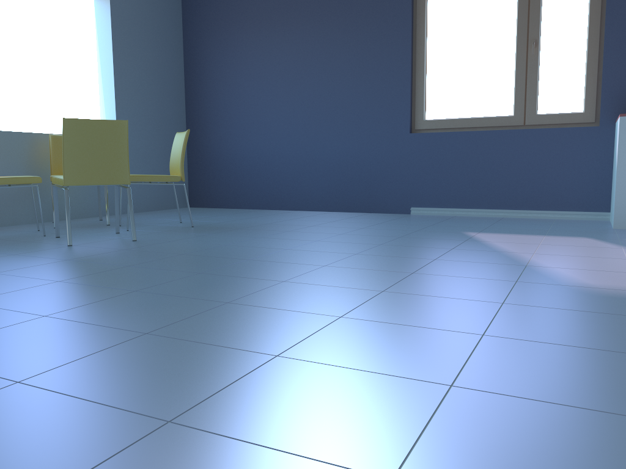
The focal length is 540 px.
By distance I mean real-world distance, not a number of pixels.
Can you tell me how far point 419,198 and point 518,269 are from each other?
8.58ft

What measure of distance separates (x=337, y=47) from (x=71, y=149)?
9.21 feet

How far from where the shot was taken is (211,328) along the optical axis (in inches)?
56.4

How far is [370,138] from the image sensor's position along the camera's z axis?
4919 millimetres

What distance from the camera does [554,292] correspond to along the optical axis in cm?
180

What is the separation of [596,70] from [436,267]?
280 cm

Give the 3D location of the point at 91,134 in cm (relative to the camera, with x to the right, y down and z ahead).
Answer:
(-123, -56, 300)

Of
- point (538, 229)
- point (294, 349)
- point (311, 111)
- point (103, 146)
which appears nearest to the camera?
point (294, 349)

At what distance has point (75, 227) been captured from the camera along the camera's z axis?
3975 millimetres

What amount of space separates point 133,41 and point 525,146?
144 inches

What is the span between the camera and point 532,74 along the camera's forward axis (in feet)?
14.1

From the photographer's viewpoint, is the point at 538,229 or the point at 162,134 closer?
the point at 538,229

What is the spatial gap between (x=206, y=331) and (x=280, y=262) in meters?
1.02

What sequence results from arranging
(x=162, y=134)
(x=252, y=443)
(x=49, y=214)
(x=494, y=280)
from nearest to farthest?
(x=252, y=443), (x=494, y=280), (x=49, y=214), (x=162, y=134)

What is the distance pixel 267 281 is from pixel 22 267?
3.73ft

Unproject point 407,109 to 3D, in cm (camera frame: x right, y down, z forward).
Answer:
(82, -110, 474)

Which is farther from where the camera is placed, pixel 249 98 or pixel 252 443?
pixel 249 98

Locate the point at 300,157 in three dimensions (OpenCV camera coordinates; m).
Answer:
(-0.12, -0.75, 5.26)

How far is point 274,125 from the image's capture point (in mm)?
5353

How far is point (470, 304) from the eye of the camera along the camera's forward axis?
5.43ft

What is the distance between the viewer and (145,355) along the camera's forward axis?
4.03 feet

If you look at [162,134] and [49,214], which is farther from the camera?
[162,134]

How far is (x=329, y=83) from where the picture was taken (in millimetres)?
5039
